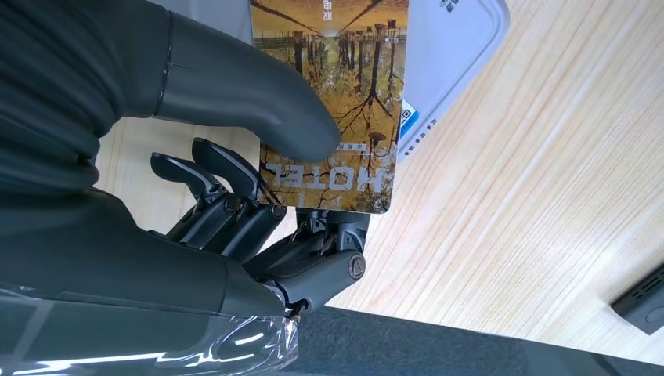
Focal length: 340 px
- Compute the depth of the surface at (438, 252) in camera coordinates. (in mm) Digits only.
= 228
- Compute the depth of the surface at (619, 100) in camera coordinates. (in mm) Digits only.
= 188
- Compute the depth of the surface at (465, 185) in camera coordinates. (in mm) Digits only.
= 204
- Compute the depth of the surface at (437, 292) in camera coordinates. (in mm) Digits only.
= 245
- Compute the depth of the surface at (456, 226) in camera coordinates. (in mm) Digits only.
= 219
- Compute the depth of the surface at (139, 146) in camera coordinates. (in mm) Digits only.
= 182
- Looking at this photo, what's the depth of the surface at (551, 73) (mm)? Digits only.
= 176
